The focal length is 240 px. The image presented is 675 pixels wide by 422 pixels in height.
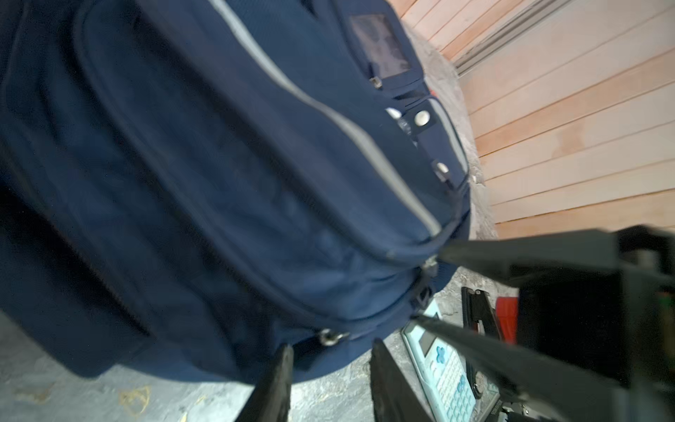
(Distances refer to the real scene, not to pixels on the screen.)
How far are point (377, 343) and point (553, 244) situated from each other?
0.100 m

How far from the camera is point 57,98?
9.9cm

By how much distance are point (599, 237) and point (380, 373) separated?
4.77 inches

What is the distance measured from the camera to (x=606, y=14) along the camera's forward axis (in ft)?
1.676

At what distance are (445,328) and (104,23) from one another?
0.208 m

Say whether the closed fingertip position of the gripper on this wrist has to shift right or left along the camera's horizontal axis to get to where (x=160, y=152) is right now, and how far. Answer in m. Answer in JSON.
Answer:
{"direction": "left", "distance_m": 0.073}

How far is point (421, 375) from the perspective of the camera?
29.8 centimetres

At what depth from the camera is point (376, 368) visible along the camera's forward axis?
8.0 centimetres

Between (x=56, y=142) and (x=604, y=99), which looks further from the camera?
(x=604, y=99)

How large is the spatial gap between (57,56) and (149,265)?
91 millimetres

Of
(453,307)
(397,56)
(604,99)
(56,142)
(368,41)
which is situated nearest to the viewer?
(56,142)

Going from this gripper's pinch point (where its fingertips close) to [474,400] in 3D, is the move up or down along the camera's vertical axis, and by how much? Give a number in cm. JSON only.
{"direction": "down", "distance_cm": 20.3}

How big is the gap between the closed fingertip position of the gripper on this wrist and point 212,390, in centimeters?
12.5

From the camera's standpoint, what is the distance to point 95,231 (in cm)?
10.1

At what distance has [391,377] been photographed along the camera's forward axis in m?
0.072

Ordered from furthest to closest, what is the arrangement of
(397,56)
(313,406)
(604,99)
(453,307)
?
(604,99), (453,307), (397,56), (313,406)

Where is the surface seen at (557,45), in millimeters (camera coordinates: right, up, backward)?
(547, 387, -570)

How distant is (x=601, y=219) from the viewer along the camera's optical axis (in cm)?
52.8

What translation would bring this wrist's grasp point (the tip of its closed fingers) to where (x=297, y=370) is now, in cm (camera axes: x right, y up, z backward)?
(-1.5, -1.9, -2.0)

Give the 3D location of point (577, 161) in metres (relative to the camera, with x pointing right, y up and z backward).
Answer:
(0.580, 0.122, -0.553)

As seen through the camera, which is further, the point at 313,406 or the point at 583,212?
the point at 583,212

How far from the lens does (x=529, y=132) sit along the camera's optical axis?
2.023 feet

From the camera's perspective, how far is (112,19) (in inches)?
4.14

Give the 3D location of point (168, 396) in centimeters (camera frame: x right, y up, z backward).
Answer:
(-10.3, -10.7, -15.0)

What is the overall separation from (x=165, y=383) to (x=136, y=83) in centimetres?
16.2

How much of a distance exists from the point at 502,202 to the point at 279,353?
77.6cm

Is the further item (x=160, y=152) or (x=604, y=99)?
(x=604, y=99)
